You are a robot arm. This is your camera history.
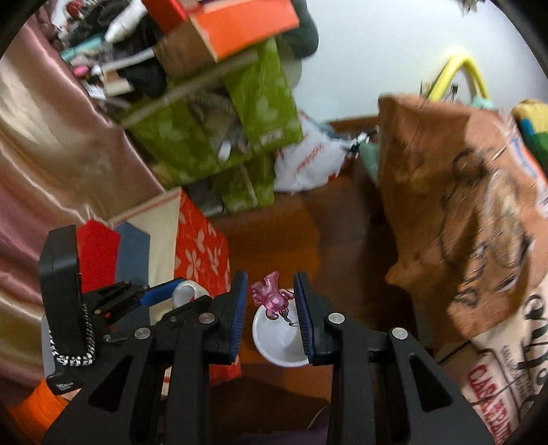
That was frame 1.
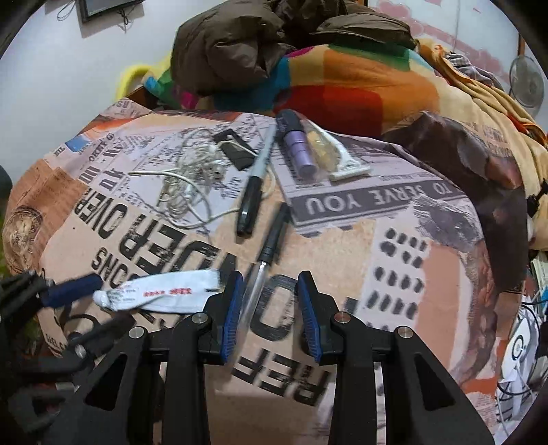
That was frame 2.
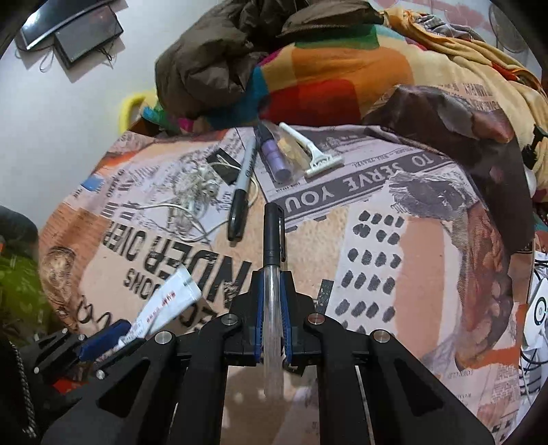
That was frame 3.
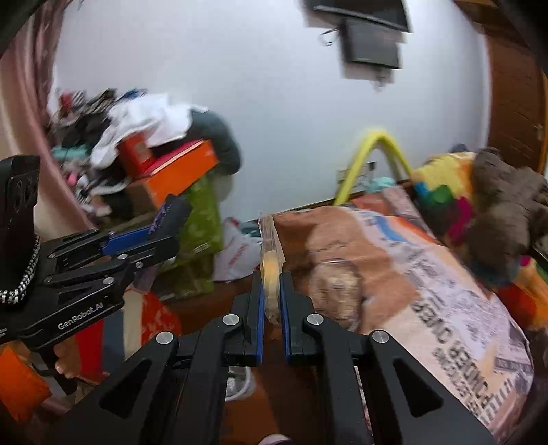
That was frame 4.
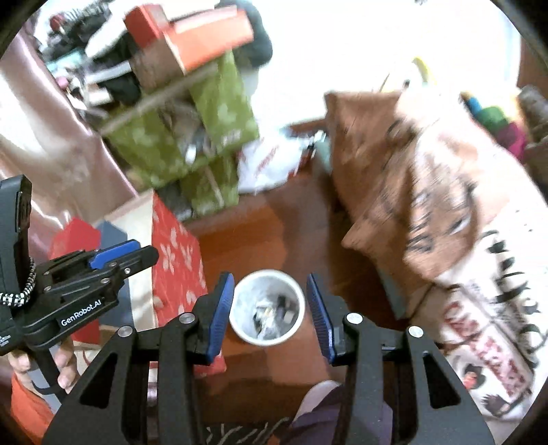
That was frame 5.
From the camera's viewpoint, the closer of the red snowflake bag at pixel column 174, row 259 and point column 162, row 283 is point column 162, row 283.
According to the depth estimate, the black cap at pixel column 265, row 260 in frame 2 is 133 mm from the camera.
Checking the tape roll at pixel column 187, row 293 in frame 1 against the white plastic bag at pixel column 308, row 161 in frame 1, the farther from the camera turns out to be the white plastic bag.
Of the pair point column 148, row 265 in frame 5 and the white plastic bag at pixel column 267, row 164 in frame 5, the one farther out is the white plastic bag at pixel column 267, row 164 in frame 5.
